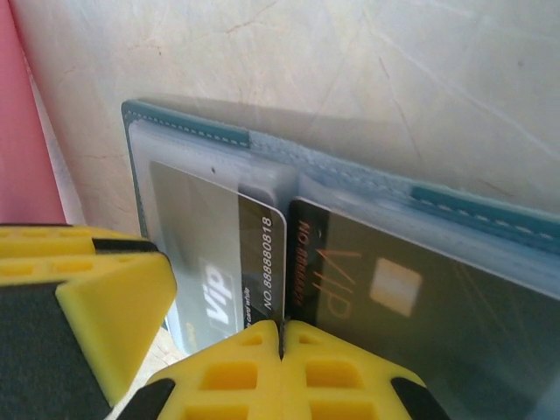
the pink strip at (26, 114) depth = 144 mm.
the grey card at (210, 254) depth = 104 mm.
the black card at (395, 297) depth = 73 mm.
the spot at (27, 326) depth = 73 mm.
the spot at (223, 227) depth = 95 mm.
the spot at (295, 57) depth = 80 mm.
